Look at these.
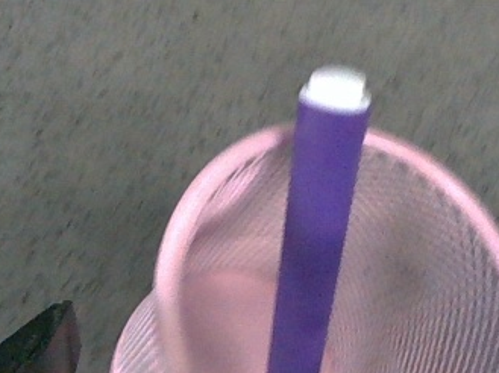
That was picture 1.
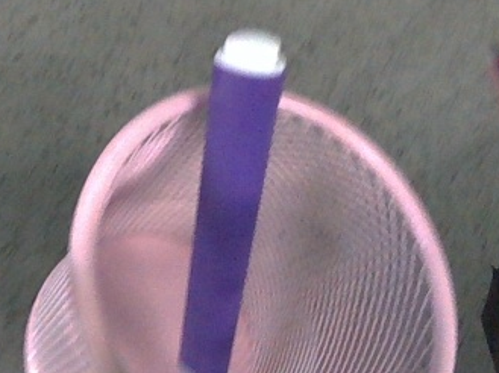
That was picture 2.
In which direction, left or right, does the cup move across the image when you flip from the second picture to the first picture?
Right.
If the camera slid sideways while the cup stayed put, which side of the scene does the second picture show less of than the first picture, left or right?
Left.
